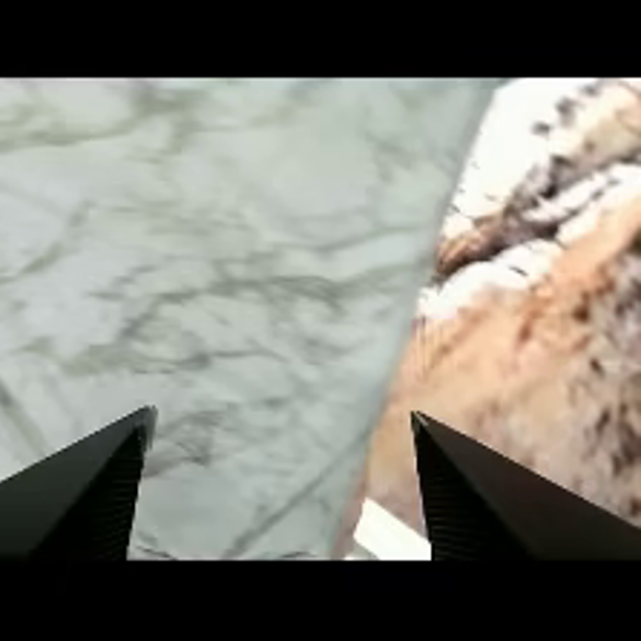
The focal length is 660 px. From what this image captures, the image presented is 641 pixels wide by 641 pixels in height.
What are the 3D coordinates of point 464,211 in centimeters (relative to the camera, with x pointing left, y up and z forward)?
(-4.5, 3.4, 21.3)

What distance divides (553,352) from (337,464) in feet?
0.28

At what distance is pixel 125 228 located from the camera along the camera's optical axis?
257 mm

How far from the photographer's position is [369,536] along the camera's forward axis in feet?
0.81

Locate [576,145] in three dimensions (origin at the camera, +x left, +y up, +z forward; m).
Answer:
(-0.074, 0.051, 0.200)

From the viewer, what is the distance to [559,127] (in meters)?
0.20

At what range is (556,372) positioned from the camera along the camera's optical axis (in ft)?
0.70

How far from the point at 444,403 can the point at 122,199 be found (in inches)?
5.67

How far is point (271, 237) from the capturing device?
0.778 feet

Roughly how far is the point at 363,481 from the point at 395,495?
0.01 meters

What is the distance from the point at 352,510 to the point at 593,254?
0.12 metres

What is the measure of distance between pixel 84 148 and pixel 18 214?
0.146 ft

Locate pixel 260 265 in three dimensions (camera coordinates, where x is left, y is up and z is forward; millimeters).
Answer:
(22, 20, 241)

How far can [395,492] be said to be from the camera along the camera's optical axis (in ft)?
0.79

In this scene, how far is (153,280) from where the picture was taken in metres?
0.26

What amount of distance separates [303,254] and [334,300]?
20 millimetres

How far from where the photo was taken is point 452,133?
210 mm

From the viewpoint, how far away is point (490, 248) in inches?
8.37
